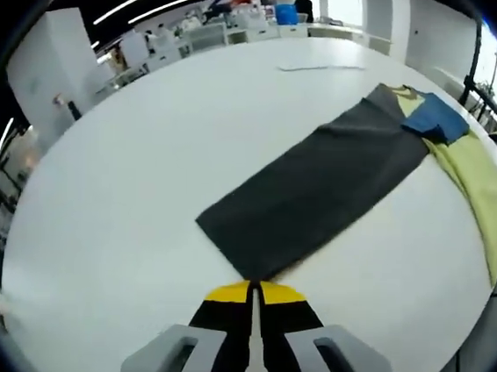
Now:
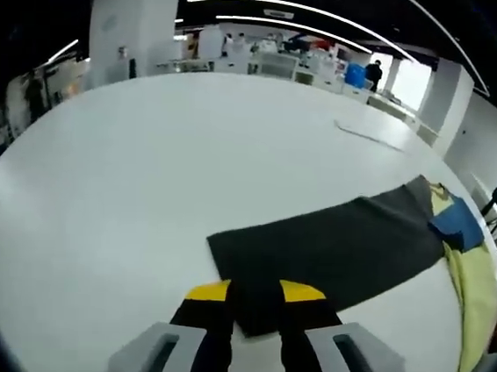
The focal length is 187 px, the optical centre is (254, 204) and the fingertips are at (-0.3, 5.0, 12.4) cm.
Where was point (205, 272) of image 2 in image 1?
[207, 254]
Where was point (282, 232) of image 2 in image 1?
[256, 186]
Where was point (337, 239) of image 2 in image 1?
[310, 174]
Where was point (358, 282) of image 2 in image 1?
[344, 204]
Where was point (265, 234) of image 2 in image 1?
[242, 195]
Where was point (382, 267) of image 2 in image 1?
[365, 182]
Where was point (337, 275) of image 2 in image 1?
[321, 206]
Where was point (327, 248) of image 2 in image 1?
[302, 185]
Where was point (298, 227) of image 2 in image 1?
[270, 177]
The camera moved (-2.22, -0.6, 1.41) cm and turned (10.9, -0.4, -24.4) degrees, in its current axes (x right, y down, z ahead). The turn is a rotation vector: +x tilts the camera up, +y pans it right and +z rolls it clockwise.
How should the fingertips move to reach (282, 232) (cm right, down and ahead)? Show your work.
Same point in image 1: (256, 186)
Lens distortion: small
Without the rotation = (256, 186) rotated by (-10.9, 0.4, 24.4) degrees = (257, 223)
Parallax in x = 257 − 282 = -25 px
Pixels from centre = 257 − 254 = 3 px
Depth = (focal length × move right − pixels from centre × move ahead) / parallax = (187 × (-2.22) − 3 × 1.41) / (-25) = (-415.14 − 4.23) / (-25) = -419.37 / (-25) = 16.8 cm
Right of the camera = (x − centre x) × depth / focal length = (282 − 254) × 16.8 / 187 = 2.5 cm
Down from the camera = (y − centre y) × depth / focal length = (232 − 204) × 16.8 / 187 = 2.5 cm
From the fingertips = (right, down, depth) − fingertips = (2.5, 2.5, 16.8) − (-0.3, 5.0, 12.4) = (2.8, -2.5, 4.4) cm
If I closed now, would that point be between the fingertips? no
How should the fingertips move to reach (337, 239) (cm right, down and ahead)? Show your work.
Same point in image 1: (310, 174)
Lens distortion: too large to triangulate
Depth ≈ 16.6 cm
Right of the camera ≈ 8.1 cm
Down from the camera ≈ 3.4 cm
From the fingertips = (right, down, depth) − fingertips = (8.1, 3.4, 16.6) − (-0.3, 5.0, 12.4) = (8.4, -1.6, 4.2) cm
If I closed now, would that point be between the fingertips? no
